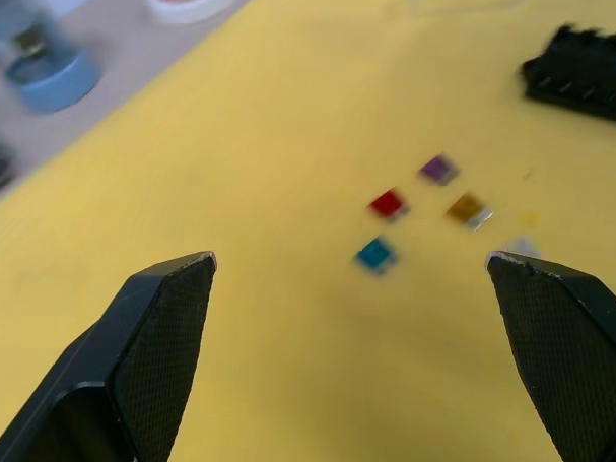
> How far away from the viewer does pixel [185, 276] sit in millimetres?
Close to 81 mm.
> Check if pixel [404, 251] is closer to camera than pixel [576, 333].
Nope
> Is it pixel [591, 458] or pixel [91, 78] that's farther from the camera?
Pixel [91, 78] sits farther back.
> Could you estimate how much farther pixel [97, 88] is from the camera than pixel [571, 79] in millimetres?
162 mm.
